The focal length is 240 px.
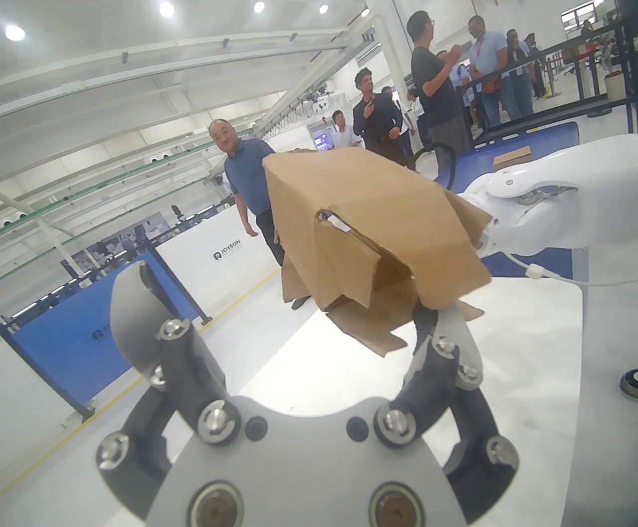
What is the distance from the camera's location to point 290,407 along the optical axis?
493mm

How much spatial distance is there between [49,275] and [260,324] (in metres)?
3.88

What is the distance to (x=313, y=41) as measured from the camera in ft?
15.88

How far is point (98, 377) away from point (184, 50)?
4624 millimetres

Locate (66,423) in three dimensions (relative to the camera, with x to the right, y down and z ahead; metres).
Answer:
(-2.505, 1.653, 2.200)

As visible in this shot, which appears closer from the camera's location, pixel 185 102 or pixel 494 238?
pixel 494 238

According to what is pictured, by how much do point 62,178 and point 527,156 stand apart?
227.81 inches

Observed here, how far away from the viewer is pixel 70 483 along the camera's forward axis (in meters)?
1.51

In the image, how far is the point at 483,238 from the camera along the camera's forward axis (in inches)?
10.11

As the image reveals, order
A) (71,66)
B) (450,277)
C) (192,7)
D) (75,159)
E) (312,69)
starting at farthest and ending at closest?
(312,69) → (75,159) → (192,7) → (71,66) → (450,277)

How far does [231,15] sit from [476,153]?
4606 millimetres

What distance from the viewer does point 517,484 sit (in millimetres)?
243

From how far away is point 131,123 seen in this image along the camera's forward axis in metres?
3.88

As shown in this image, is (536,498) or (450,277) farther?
(536,498)

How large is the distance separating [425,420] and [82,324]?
3343 millimetres

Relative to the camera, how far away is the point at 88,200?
4.15m

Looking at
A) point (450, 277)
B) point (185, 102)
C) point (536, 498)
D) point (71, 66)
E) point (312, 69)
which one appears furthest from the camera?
point (312, 69)

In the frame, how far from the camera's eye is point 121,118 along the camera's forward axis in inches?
148.23

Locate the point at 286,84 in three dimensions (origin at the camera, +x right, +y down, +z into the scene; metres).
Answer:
(-0.568, -4.235, 5.527)

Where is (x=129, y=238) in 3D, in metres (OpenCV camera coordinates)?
(-3.252, -0.441, 4.168)

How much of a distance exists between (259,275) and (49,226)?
377.7cm

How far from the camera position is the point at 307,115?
5.70 meters
